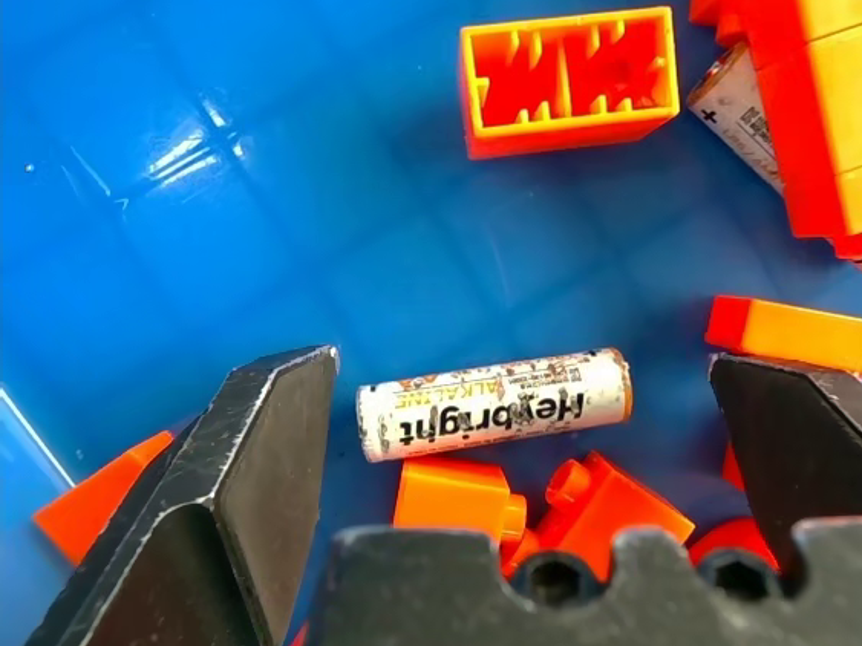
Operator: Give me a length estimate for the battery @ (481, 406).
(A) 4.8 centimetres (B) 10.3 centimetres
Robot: (A) 4.8 centimetres
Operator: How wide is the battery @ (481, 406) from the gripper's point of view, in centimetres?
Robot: 1.3 centimetres
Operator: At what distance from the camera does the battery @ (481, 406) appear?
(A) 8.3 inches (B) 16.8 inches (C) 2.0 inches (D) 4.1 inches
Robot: (D) 4.1 inches
